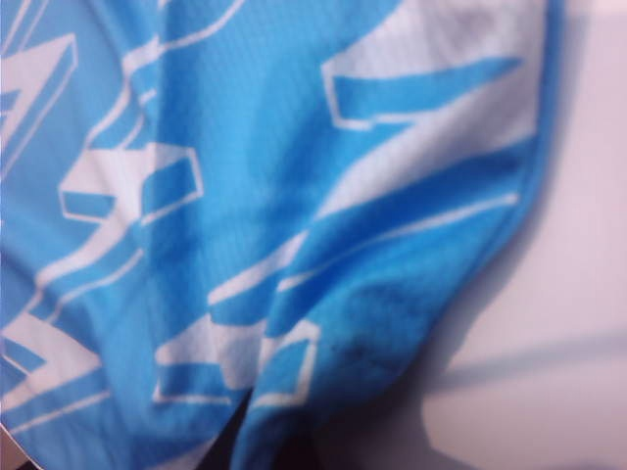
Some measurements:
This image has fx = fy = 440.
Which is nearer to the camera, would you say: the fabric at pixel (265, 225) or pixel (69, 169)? the fabric at pixel (265, 225)
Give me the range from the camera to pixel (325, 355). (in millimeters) approx. 92 millimeters
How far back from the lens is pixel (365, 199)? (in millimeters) approx. 90 millimeters
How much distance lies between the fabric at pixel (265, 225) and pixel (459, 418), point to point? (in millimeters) approx. 60 millimeters
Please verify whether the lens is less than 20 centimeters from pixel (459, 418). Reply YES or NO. YES
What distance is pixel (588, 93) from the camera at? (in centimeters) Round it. approx. 7 centimeters
